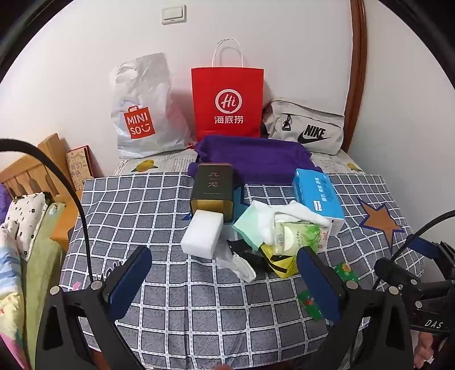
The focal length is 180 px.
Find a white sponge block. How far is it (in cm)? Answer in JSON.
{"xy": [199, 240], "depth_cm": 26.2}
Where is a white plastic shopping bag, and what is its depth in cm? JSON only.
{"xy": [150, 125], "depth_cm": 44.2}
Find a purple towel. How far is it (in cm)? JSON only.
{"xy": [258, 161], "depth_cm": 51.2}
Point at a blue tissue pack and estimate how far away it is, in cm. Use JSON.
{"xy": [313, 188], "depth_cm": 33.6}
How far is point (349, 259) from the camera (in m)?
0.267
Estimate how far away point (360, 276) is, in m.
0.233
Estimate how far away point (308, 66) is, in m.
0.513
